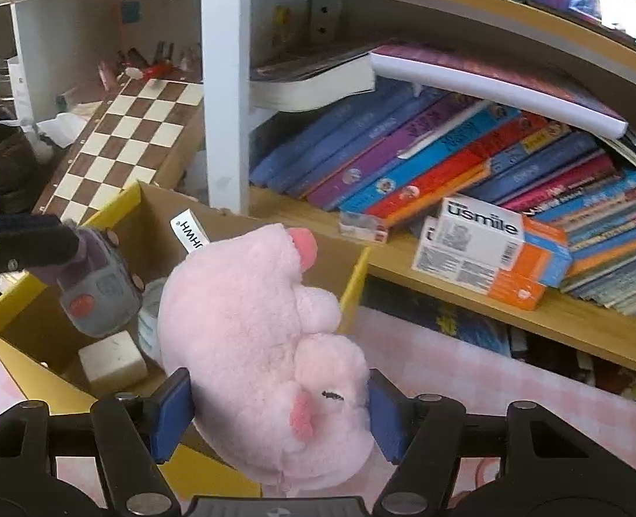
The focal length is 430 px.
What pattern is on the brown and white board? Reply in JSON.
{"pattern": "checkered"}
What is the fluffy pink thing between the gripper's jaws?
It is a plush pig toy.
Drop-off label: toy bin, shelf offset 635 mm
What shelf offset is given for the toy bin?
The shelf offset for the toy bin is 635 mm.
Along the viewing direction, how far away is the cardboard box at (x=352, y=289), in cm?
Approximately 31.8 cm.
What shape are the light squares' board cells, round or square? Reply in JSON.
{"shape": "square"}
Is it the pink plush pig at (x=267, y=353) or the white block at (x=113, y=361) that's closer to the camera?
The pink plush pig.
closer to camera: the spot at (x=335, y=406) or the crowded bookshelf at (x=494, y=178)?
The spot at (x=335, y=406).
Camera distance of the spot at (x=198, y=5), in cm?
Approximately 61.9 cm.
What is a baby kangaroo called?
A joey
